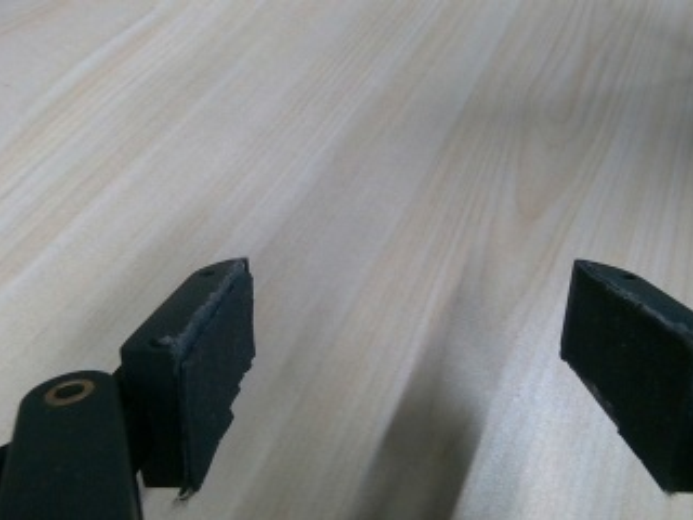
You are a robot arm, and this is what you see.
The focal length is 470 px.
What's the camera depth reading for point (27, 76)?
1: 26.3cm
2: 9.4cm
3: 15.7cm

3

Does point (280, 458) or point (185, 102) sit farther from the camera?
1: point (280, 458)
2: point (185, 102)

2

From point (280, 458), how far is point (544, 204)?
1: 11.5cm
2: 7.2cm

1

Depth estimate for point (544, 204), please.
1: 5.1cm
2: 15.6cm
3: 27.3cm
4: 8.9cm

2

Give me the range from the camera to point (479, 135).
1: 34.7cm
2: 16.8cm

2

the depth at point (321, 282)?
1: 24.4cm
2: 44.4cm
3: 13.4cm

3

